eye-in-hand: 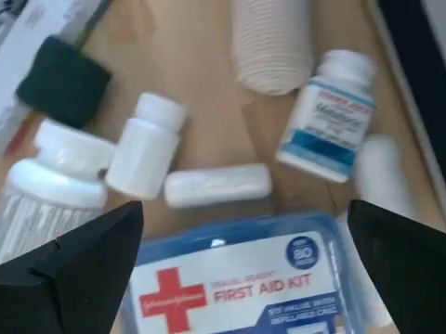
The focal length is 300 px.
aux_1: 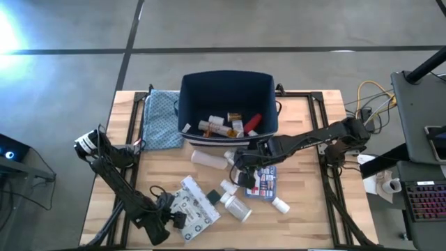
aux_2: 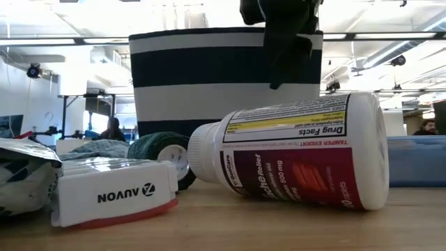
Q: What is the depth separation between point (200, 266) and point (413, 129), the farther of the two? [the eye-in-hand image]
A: roughly 3.5cm
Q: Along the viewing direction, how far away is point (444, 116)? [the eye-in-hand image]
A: roughly 22.2cm
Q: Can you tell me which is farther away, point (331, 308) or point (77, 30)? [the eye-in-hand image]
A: point (77, 30)
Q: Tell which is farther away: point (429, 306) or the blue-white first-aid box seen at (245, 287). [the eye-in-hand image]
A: the blue-white first-aid box seen at (245, 287)
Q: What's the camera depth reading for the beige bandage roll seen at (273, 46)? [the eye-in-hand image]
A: roughly 19.7cm
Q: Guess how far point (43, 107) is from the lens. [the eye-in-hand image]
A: roughly 21.0cm
